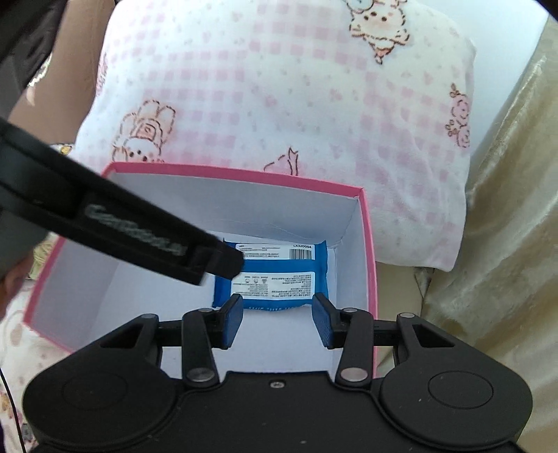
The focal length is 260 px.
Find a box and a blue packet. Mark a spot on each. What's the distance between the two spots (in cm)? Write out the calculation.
Box: at (86, 293), depth ≈ 23.1 cm
Blue packet: at (279, 276), depth ≈ 28.1 cm
Offset across the image ≈ 21.8 cm
Depth offset = 28.1 − 23.1 = 5.0 cm
Distance = √(offset across the image² + depth offset²) = √(21.8² + 5.0²) = 22.4 cm
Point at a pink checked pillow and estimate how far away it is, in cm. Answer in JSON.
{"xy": [355, 93], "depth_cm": 25.5}
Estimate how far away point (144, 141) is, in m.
0.304
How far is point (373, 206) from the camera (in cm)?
29.2
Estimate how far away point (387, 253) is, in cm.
32.3
